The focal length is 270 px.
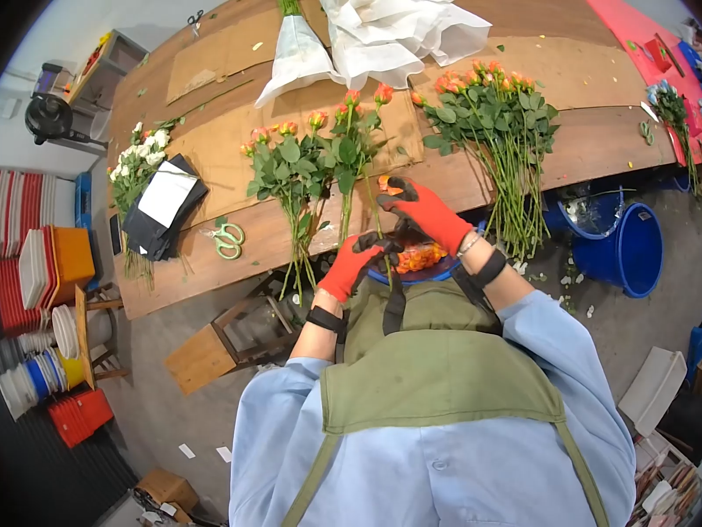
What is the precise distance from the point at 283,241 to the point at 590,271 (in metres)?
1.631

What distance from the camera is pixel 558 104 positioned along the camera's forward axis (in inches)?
20.00

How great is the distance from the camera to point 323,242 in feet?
2.095

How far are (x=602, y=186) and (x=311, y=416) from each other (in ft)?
4.477

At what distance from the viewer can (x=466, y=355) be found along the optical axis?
0.896ft

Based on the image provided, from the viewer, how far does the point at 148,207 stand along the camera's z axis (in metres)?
0.589

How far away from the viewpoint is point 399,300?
17.54 inches

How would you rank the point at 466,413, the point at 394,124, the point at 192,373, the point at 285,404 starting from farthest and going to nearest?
the point at 192,373
the point at 394,124
the point at 285,404
the point at 466,413

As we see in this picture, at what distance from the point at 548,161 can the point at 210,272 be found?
983 mm

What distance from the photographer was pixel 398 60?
0.486 metres

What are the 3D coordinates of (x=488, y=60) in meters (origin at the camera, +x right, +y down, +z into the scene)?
(0.382, -0.589, 0.530)

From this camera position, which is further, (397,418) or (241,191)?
(241,191)

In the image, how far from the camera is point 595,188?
31.58 inches

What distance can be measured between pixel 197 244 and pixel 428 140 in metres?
0.684

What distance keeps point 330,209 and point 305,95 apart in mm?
335

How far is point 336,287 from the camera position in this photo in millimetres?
453

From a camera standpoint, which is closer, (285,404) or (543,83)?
(285,404)

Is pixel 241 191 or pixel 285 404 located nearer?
pixel 285 404

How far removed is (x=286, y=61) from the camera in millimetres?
520

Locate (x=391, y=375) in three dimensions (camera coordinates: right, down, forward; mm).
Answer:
(43, 121, 272)

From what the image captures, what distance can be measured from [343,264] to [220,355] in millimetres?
651

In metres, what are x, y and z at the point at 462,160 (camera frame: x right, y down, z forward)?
(0.266, -0.252, 0.579)

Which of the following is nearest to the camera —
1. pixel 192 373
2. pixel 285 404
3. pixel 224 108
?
pixel 285 404
